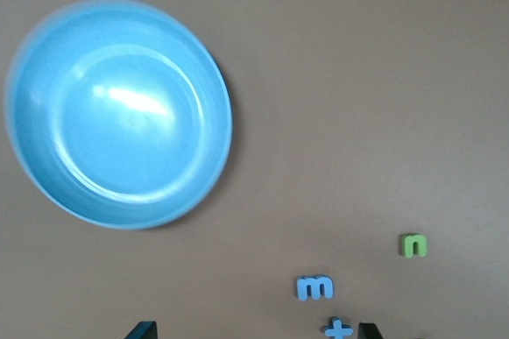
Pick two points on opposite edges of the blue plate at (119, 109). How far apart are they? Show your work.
Real size ≈ 19.7 cm
Opposite edges: (5, 115), (230, 115)
Apparent size = 230 - 5 = 225 px
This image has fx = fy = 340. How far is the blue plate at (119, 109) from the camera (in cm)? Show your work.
Depth = focal length * real size / apparent size = 340 * 19.7 / 225 = 29.8 cm
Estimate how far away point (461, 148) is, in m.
0.349
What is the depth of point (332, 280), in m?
0.363
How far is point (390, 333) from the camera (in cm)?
37.6
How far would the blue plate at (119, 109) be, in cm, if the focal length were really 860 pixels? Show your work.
Depth = focal length * real size / apparent size = 860 * 19.7 / 225 = 75.3 cm
